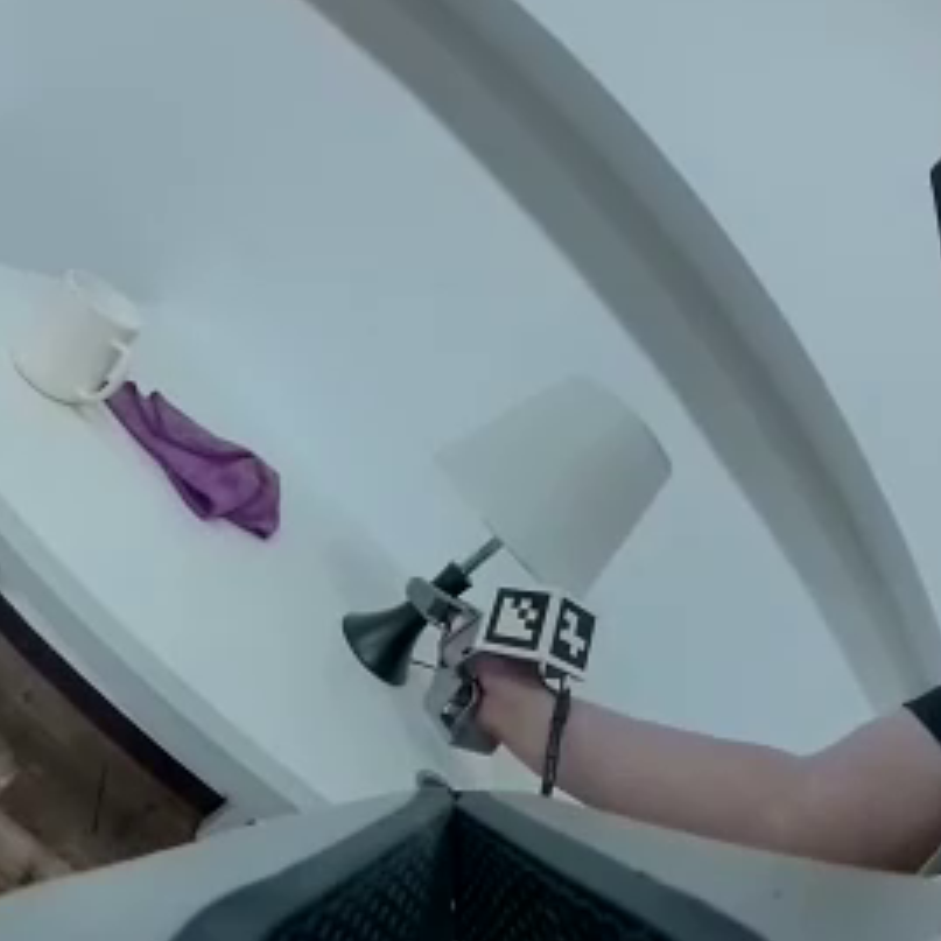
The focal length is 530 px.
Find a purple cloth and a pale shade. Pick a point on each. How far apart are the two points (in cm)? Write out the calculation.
Purple cloth: at (218, 477), depth ~ 51.2 cm
Pale shade: at (561, 470), depth ~ 45.9 cm
Difference across the image ~ 33.2 cm
Depth difference = 51.2 - 45.9 = 5.3 cm
Straight-line distance = sqrt(difference across the image**2 + depth difference**2) = sqrt(33.2**2 + 5.3**2) = 33.6 cm
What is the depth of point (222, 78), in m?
0.683
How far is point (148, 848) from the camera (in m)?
0.857
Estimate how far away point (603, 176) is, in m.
0.745
